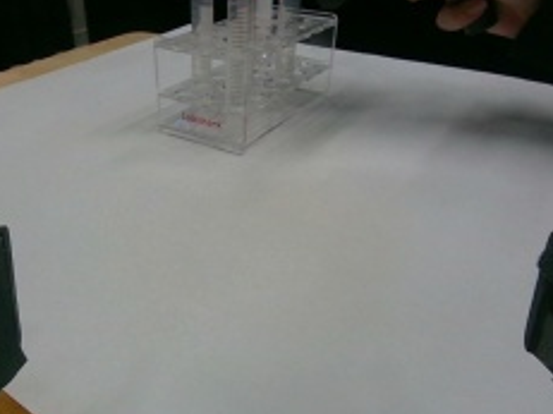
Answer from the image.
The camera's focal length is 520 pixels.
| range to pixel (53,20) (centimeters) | 247.4 |
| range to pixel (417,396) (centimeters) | 21.0 |
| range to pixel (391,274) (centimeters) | 27.7 |
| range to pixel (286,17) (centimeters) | 43.9 |
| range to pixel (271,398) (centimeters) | 20.3 |
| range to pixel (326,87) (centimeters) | 52.4 |
